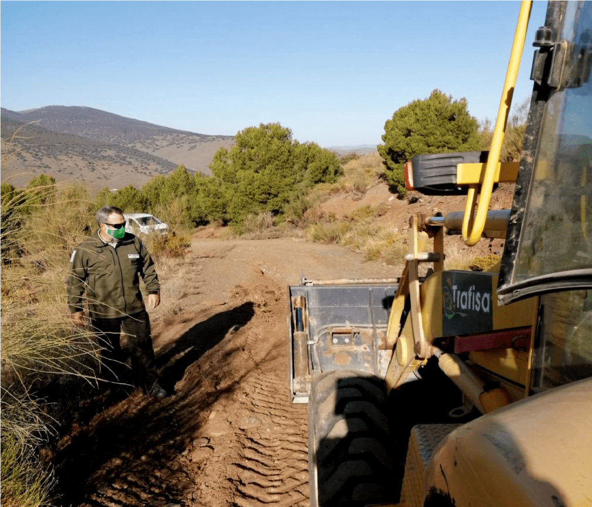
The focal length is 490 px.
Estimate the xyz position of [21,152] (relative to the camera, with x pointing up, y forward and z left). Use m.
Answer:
(0.68, 3.32, 1.85)

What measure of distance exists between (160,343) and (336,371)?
13.4ft

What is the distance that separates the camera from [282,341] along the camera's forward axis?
22.4 ft

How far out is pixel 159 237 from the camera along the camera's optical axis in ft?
43.8

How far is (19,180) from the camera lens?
3.99 m

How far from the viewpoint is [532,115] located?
132 centimetres

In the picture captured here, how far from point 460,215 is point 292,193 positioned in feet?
72.4

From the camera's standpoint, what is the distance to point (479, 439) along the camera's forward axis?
105 centimetres

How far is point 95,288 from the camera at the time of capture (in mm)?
4633

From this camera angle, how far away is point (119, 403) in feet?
15.9

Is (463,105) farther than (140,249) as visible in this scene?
Yes

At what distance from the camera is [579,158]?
129 cm

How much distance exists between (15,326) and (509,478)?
3171 millimetres

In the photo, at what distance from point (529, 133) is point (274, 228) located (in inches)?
835

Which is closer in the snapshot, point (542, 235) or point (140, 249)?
point (542, 235)

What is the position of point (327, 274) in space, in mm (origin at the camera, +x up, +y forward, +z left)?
(-512, 11781, -764)

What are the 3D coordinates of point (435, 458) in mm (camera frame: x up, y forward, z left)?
(-510, 1222, -347)

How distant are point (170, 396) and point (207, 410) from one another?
0.54 m

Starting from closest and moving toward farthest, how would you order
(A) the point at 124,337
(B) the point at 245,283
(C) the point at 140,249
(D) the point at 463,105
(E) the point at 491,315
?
(E) the point at 491,315 < (C) the point at 140,249 < (A) the point at 124,337 < (B) the point at 245,283 < (D) the point at 463,105

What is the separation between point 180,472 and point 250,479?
547mm

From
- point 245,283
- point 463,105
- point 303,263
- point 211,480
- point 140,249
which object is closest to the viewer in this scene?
point 211,480

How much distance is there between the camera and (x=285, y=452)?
393 centimetres

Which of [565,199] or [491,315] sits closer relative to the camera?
[565,199]
